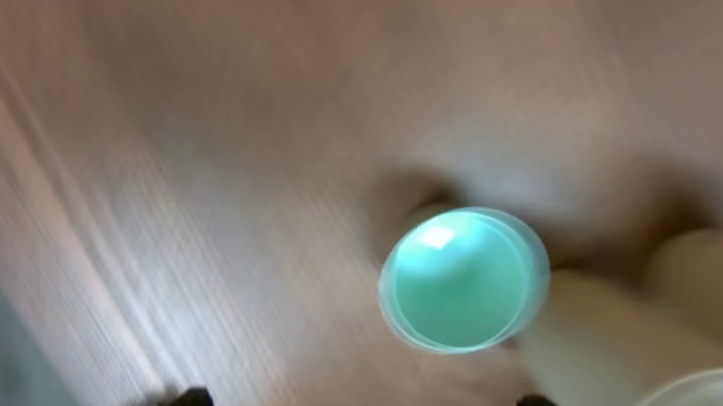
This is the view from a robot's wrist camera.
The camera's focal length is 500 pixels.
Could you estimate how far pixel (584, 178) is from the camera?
about 12.6 in
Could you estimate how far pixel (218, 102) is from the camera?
about 12.3 in
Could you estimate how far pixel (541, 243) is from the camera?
about 12.9 in
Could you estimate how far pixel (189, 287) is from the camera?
about 13.1 in
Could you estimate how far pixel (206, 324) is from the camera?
about 13.3 in
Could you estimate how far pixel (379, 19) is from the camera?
about 12.0 in
